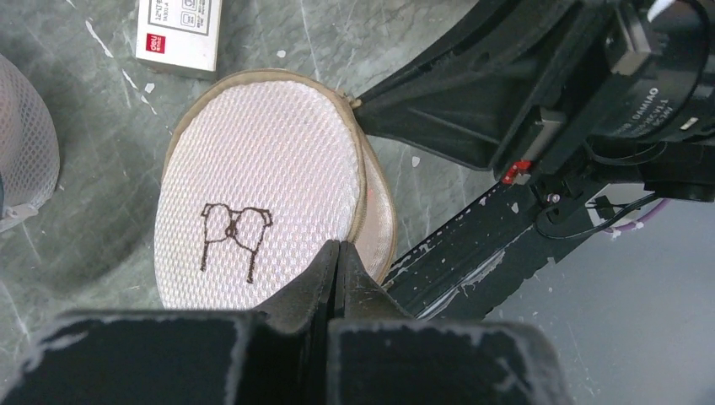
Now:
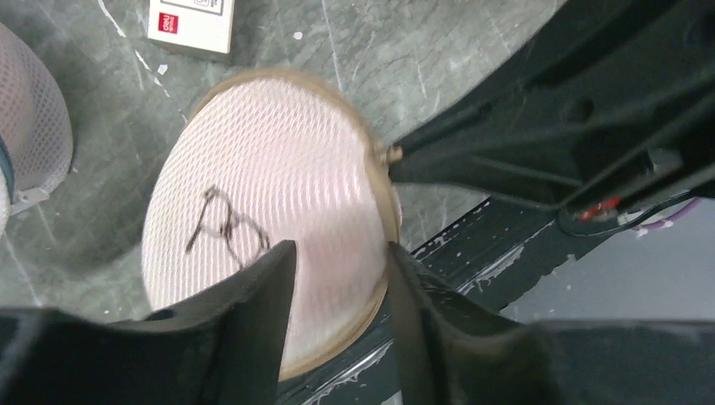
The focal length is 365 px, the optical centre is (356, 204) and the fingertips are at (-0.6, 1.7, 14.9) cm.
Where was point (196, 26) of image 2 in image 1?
[183, 46]
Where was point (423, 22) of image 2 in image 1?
[400, 39]
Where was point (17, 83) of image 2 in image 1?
[6, 102]
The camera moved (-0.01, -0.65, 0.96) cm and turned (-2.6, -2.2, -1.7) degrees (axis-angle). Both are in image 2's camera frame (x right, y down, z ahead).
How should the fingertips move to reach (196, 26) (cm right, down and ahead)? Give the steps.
In image 1: (183, 46)
Lens distortion: small
Corrected for the turn = (183, 46) rotated by (2.6, 2.2, 1.7) degrees = (201, 24)
Parallax in x = 201 - 196 = 5 px, too small to triangulate
Depth ≈ 25.9 cm
Right of the camera ≈ -11.5 cm
Down from the camera ≈ -12.8 cm
Offset = (right, down, depth) - fingertips = (-11.5, -12.8, 25.9) - (-0.6, 1.7, 14.9) = (-10.9, -14.5, 11.0) cm
Between the fingers? no
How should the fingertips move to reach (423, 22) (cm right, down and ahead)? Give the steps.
In image 1: (400, 39)
Lens distortion: small
Corrected for the turn = (400, 39) rotated by (2.6, 2.2, 1.7) degrees = (421, 19)
Parallax in y = 19 - 22 = -3 px, too small to triangulate
Depth ≈ 32.8 cm
Right of the camera ≈ 6.1 cm
Down from the camera ≈ -16.5 cm
Offset = (right, down, depth) - fingertips = (6.1, -16.5, 32.8) - (-0.6, 1.7, 14.9) = (6.7, -18.2, 17.9) cm
Between the fingers? no
